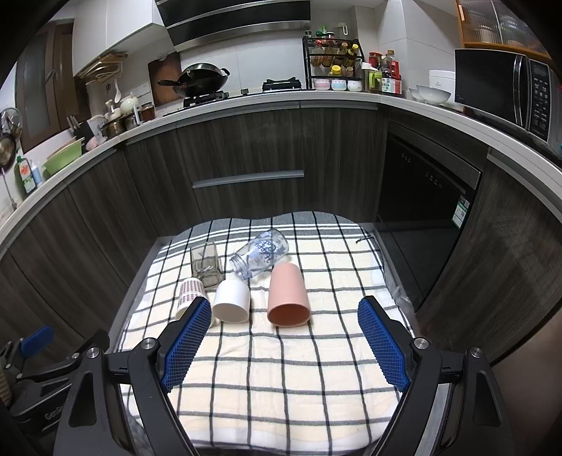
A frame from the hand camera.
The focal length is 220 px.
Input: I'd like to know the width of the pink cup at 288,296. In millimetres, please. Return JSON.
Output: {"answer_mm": 66}
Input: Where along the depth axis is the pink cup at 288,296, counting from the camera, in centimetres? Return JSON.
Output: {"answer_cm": 34.2}
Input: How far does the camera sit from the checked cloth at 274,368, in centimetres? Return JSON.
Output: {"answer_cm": 31.1}
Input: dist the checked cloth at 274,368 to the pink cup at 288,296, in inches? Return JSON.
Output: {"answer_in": 4.9}
